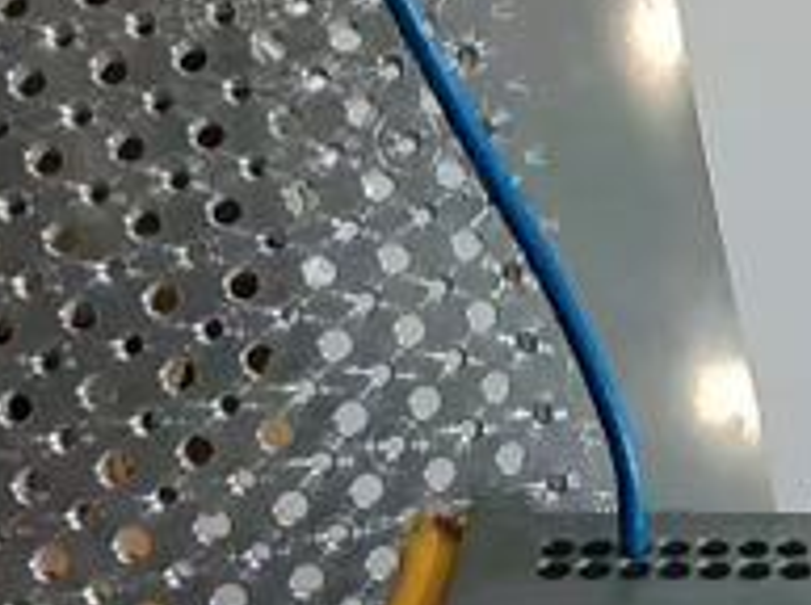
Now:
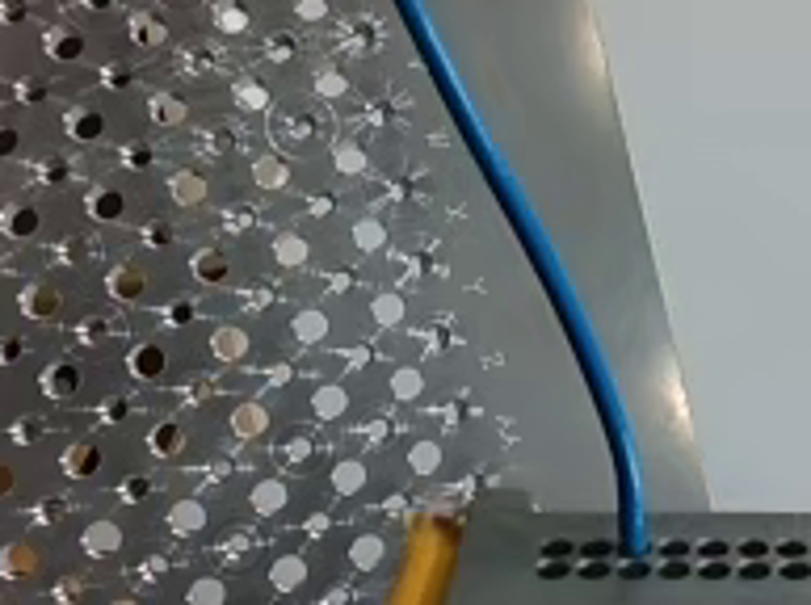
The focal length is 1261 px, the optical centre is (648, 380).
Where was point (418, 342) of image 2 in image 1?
[434, 363]
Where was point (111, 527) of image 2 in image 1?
[140, 533]
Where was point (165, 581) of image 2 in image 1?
[190, 586]
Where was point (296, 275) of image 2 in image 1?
[322, 295]
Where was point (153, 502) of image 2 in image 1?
[180, 510]
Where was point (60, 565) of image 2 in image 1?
[91, 568]
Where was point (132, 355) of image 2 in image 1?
[164, 369]
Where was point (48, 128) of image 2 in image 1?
[91, 150]
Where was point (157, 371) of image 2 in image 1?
[188, 385]
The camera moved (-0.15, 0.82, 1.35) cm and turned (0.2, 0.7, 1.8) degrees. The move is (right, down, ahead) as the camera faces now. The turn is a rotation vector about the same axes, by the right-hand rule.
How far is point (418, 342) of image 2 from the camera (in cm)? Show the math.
Match in image 1: (434, 363)
Lens distortion: small
With the camera's turn undone = (434, 363) rotated by (-0.2, -0.7, -1.8) degrees = (418, 374)
Parallax in y = 374 − 342 = 32 px
Pixels from centre = 374 − 380 = -6 px
Depth = (focal length × move down − pixels from centre × move ahead) / parallax = (1261 × 0.82 − (-6) × 1.35) / 32 = (1034.02 − (-8.1)) / 32 = 1042.12 / 32 = 32.6 cm
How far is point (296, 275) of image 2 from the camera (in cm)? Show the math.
Match in image 1: (322, 295)
Lens distortion: small
With the camera's turn undone = (322, 295) rotated by (-0.2, -0.7, -1.8) degrees = (303, 310)
Parallax in y = 310 − 275 = 35 px
Pixels from centre = 310 − 380 = -70 px
Depth = (focal length × move down − pixels from centre × move ahead) / parallax = (1261 × 0.82 − (-70) × 1.35) / 35 = (1034.02 − (-94.5)) / 35 = 1128.52 / 35 = 32.2 cm
